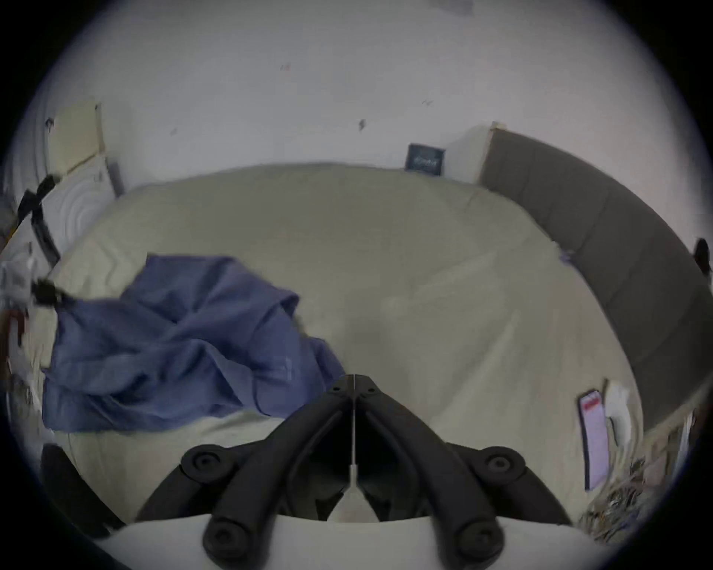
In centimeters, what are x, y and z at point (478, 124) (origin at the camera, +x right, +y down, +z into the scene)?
(55.6, -73.7, 67.5)

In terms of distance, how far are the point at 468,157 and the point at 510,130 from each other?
11.03 inches

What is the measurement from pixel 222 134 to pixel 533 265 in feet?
4.07

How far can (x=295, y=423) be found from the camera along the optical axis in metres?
0.06

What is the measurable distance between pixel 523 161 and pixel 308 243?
2.605 ft

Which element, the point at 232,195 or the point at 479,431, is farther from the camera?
the point at 232,195

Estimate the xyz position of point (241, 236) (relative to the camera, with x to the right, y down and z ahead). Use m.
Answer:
(-0.200, -0.085, 0.328)

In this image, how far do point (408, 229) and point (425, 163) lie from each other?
689 mm

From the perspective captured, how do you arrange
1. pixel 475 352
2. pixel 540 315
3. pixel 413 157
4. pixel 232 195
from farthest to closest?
1. pixel 413 157
2. pixel 232 195
3. pixel 540 315
4. pixel 475 352

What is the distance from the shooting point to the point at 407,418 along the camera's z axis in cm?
6.6

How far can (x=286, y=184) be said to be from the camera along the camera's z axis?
52.4 centimetres

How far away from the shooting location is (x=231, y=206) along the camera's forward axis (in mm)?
413

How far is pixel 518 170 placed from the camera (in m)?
0.55

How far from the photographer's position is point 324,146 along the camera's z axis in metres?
0.80

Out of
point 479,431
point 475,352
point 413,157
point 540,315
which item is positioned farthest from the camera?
point 413,157

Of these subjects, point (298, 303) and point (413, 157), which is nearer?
point (298, 303)

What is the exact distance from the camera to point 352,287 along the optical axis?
0.892 feet

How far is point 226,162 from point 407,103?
2.874 ft

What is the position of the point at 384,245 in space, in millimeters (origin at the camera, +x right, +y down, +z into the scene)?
(46, -65, 340)

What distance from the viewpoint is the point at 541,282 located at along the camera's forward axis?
310 millimetres

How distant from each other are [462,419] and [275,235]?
1.212ft

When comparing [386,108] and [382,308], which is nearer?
[382,308]

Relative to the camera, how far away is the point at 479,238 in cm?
38.7
